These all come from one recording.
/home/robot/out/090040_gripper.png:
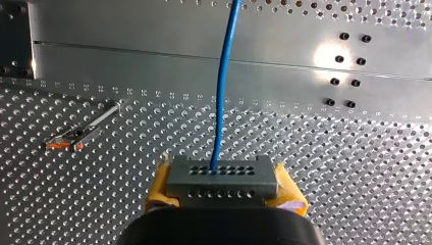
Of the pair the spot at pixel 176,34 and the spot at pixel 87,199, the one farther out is the spot at pixel 87,199.
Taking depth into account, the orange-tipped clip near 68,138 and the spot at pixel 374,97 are 399 mm apart.
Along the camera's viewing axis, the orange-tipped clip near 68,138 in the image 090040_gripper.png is 310 mm out.
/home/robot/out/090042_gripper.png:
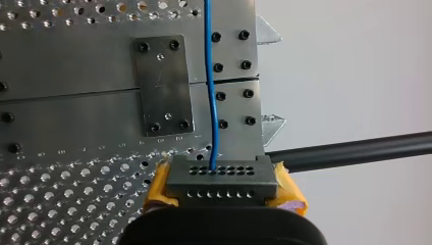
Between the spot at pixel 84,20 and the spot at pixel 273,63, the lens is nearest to the spot at pixel 84,20.
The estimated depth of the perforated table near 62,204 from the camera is 324 mm.
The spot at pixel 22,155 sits 311 mm from the camera.
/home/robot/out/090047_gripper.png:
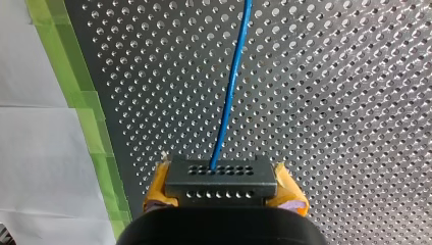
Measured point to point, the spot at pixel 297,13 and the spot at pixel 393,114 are 192 mm apart.
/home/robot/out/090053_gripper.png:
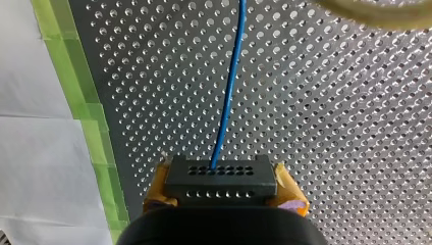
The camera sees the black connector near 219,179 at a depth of 117 mm.
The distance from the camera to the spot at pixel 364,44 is 374 mm.
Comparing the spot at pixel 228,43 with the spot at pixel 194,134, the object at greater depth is the spot at pixel 194,134.
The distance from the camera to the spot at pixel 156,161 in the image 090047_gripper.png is 492 mm.
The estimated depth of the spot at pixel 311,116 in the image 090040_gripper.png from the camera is 447 mm.
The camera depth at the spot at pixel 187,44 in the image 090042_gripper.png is 313 mm.
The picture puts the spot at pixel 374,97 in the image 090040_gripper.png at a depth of 439 mm.
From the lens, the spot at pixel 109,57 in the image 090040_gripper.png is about 420 mm away.
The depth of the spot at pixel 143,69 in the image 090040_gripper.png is 425 mm.
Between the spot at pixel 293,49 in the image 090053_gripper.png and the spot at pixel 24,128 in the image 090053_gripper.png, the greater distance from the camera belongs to the spot at pixel 24,128 in the image 090053_gripper.png.
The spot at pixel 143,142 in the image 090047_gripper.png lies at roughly 474 mm from the camera.
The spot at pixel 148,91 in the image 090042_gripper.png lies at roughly 313 mm from the camera.
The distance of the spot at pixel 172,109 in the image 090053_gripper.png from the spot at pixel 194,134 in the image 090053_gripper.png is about 49 mm.
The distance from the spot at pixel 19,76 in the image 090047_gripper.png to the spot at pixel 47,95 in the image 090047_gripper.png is 44 mm.
